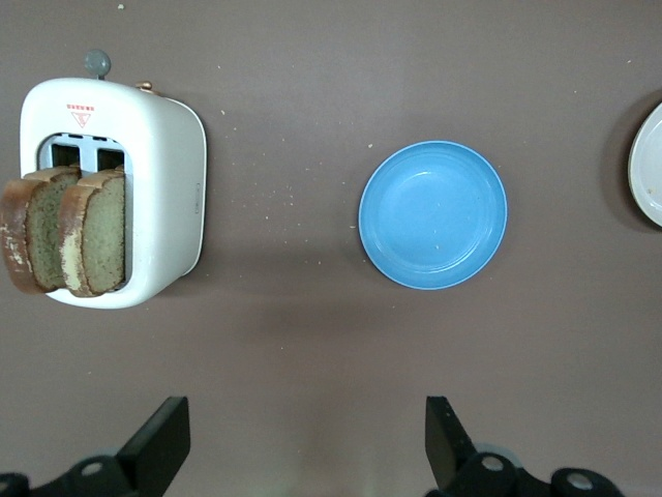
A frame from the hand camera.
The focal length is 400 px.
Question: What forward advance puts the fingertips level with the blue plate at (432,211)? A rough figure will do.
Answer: Approx. 391 mm.

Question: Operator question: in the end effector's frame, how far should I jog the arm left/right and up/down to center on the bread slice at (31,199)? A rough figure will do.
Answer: Left 231 mm; up 91 mm.

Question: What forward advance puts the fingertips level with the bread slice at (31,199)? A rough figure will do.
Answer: Approx. 160 mm.

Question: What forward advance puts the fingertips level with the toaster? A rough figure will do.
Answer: Approx. 214 mm.

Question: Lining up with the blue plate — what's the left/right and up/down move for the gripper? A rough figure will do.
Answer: Right 144 mm; up 84 mm.

